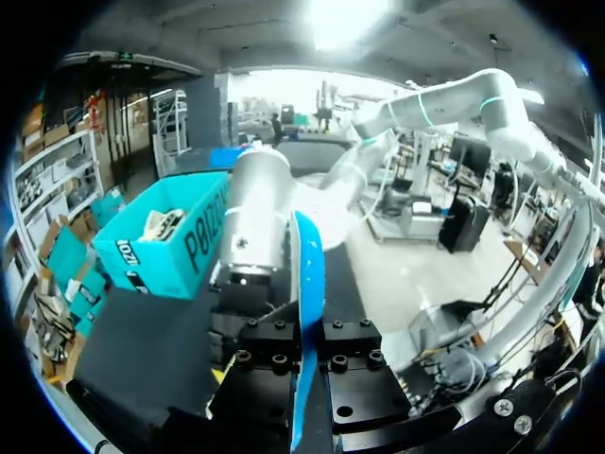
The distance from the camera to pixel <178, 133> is 2853 millimetres.
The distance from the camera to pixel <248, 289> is 248 millimetres.
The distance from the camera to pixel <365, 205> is 2494 millimetres.
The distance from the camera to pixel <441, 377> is 639 millimetres.
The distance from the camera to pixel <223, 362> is 227 millimetres.
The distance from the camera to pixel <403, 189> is 2152 millimetres.
